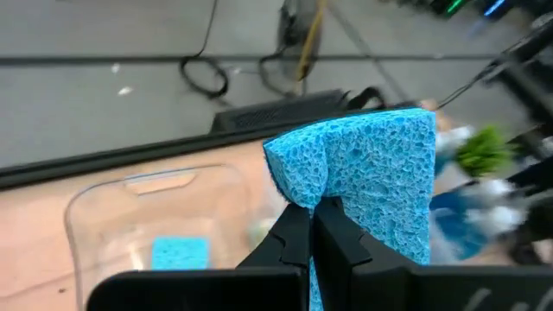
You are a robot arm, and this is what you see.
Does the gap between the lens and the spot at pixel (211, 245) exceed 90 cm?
no
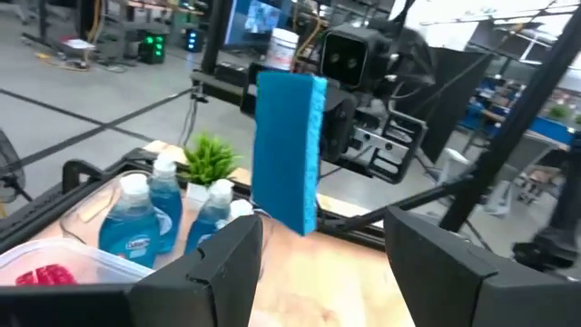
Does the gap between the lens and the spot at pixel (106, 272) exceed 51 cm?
no
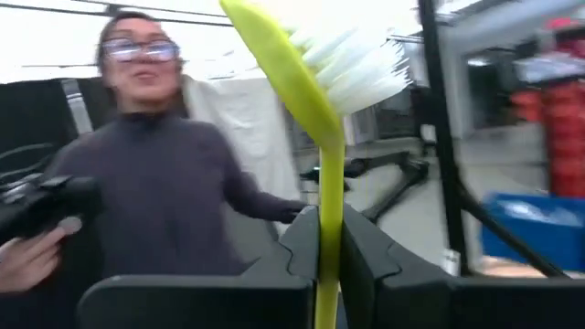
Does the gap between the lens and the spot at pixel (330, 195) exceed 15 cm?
no
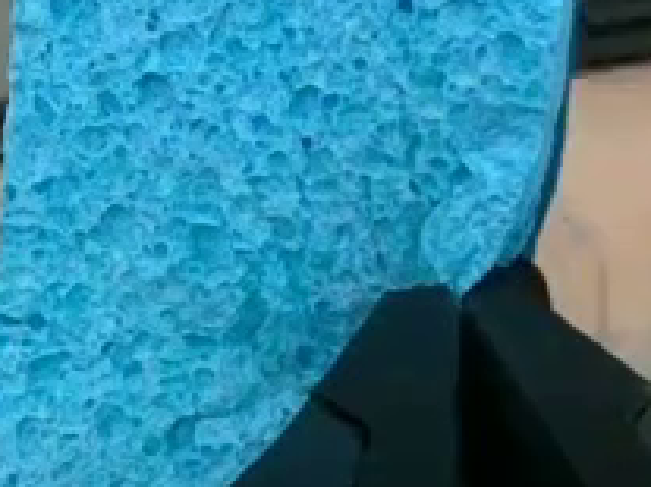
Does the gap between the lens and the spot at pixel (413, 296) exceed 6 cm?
yes
